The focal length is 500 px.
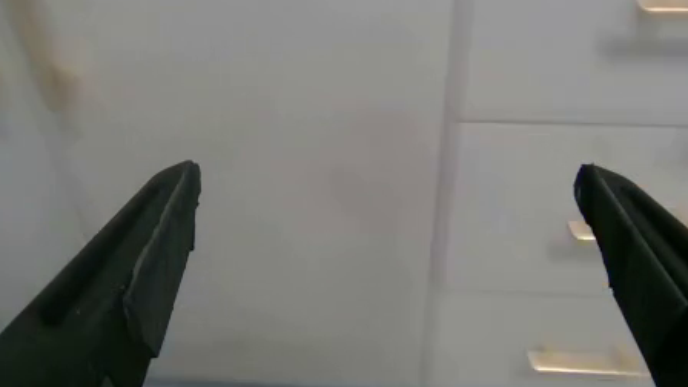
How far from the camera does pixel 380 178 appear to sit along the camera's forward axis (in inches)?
18.72

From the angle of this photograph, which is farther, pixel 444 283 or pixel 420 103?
pixel 444 283

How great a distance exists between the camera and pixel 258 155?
18.47 inches

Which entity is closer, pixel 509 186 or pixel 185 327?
pixel 509 186

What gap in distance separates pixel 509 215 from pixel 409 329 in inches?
8.11

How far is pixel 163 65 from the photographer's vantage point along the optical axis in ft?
1.372

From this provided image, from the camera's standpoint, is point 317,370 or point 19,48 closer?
point 19,48

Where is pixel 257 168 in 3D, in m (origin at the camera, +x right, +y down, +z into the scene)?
(-0.082, -0.025, 0.478)

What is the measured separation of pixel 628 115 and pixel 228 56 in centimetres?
34.0

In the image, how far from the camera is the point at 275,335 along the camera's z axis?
2.115ft

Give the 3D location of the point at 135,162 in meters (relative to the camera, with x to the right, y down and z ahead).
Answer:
(-0.200, -0.031, 0.484)

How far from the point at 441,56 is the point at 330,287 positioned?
298 millimetres

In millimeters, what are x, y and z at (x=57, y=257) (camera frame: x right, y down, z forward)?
(-327, 72, 576)

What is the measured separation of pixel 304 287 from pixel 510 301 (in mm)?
236

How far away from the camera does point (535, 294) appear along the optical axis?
1.827 ft

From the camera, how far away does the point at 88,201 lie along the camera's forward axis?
1.704 ft

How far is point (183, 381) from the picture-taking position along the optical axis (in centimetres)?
76.2

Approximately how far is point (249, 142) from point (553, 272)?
34.8 centimetres

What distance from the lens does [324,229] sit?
52.1 cm

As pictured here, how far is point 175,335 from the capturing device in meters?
0.664

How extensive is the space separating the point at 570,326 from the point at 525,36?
370 mm
